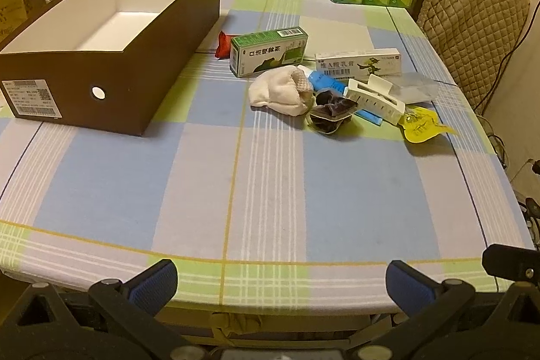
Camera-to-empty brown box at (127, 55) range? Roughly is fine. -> 27 cm.
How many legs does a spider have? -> Eight
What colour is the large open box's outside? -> Dark brown
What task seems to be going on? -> A gripper seems to be about to sort the small items on the table, perhaps into the open box.
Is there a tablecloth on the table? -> Yes
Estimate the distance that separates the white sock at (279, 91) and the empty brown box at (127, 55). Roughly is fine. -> 18 cm.
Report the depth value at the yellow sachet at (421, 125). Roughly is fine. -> 40 cm.
